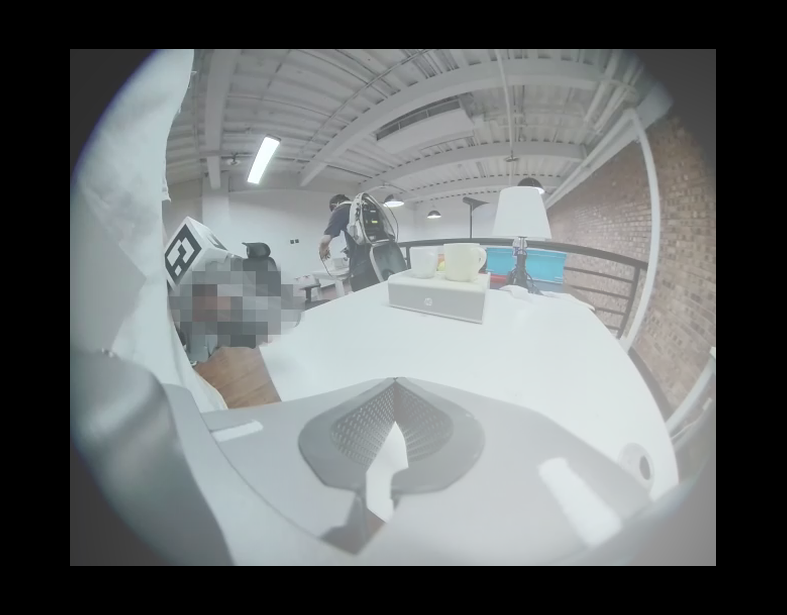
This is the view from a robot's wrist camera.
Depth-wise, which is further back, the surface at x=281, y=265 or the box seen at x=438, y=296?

The surface at x=281, y=265 is further.

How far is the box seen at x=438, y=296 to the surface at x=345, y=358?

Around 0.228 meters.

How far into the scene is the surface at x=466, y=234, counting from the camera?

The depth is 4.685 meters.

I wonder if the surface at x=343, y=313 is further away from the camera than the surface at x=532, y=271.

no

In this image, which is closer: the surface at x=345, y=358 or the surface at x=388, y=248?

I'd say the surface at x=345, y=358.

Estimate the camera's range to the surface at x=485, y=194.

Roughly 4.022 meters from the viewpoint.

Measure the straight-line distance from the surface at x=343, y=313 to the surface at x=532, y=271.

Approximately 0.853 meters.

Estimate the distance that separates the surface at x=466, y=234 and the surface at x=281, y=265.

roughly 5.525 meters

